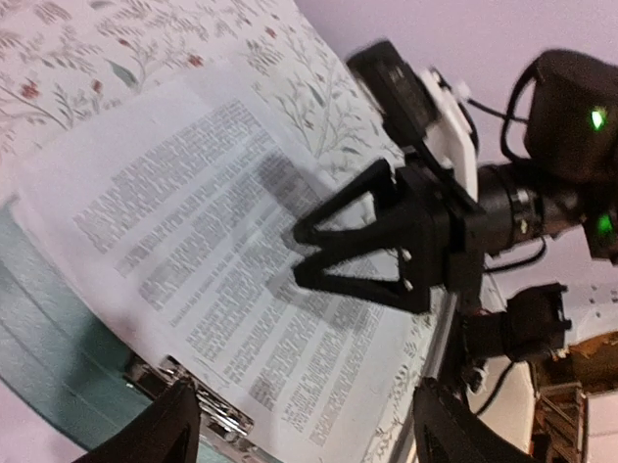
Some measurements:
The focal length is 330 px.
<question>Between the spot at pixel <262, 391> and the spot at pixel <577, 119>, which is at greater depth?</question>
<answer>The spot at pixel <262, 391></answer>
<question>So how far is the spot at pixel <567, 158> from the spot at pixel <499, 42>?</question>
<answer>331 millimeters</answer>
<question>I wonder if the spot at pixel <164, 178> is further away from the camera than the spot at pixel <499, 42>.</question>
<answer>No</answer>
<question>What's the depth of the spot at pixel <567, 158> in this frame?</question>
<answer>138 millimeters</answer>
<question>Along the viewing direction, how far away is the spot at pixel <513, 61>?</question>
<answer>359 millimeters</answer>
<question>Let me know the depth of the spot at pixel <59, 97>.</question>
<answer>156 millimeters</answer>
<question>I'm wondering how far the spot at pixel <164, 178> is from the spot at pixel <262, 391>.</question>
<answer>151 millimeters</answer>
